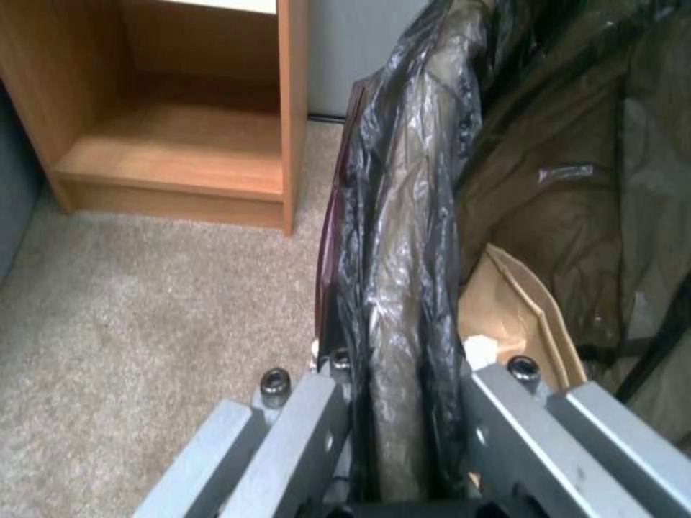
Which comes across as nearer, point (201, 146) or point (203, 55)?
point (201, 146)

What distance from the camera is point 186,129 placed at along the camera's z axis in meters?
0.66

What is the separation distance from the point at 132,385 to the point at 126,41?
1.872 feet

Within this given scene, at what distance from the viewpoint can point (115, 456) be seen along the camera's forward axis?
39.6 cm

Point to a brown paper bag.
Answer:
(507, 309)

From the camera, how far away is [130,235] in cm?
58.6

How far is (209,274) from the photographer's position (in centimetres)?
55.9

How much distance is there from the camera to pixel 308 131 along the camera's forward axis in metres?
0.82

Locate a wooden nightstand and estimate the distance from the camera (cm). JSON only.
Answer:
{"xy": [180, 115], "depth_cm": 68.2}

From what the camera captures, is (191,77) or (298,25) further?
(191,77)

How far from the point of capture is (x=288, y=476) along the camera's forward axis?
0.228 feet

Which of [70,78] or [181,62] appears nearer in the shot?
[70,78]

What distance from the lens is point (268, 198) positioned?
58.8 centimetres

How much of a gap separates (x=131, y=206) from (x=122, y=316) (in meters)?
0.18

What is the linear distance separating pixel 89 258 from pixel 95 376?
0.17 meters

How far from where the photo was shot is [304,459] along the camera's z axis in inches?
2.94

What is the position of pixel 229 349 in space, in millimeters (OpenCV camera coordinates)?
(-159, 89, 488)

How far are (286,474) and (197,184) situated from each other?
572 millimetres

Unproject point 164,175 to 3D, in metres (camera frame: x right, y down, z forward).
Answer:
(-0.299, -0.108, 0.582)
